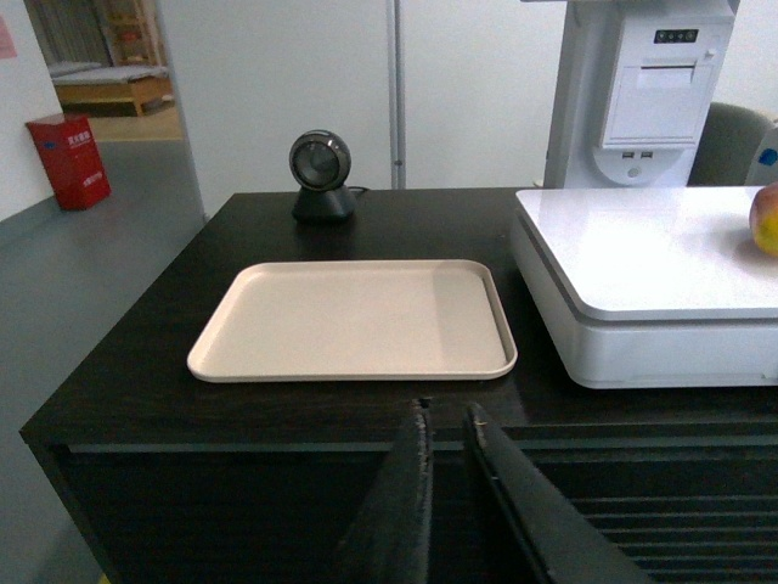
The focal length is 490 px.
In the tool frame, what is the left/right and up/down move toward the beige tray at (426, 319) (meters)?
Move 0.020 meters to the right and 0.206 meters down.

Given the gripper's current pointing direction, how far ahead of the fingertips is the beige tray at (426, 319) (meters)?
I'd say 0.357 meters.

